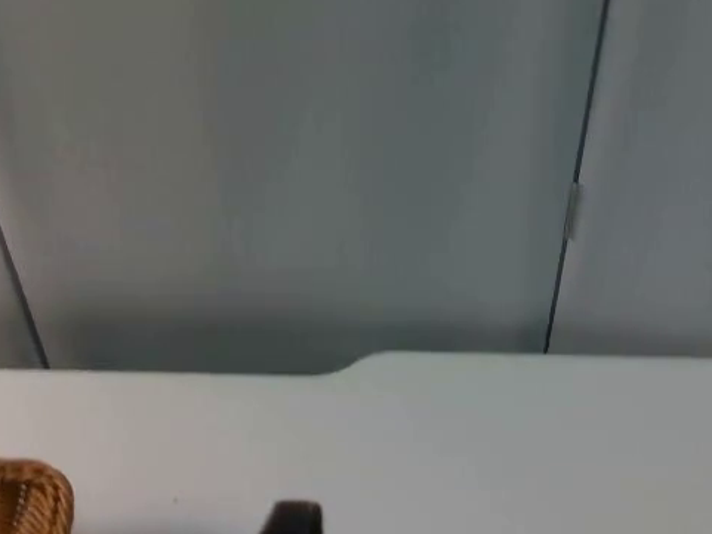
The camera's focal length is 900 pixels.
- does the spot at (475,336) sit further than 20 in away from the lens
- yep
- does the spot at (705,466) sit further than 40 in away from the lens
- nope
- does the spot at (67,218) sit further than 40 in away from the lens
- nope
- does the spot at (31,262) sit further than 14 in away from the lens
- yep
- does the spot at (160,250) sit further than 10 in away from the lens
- yep
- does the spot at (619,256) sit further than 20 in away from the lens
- yep
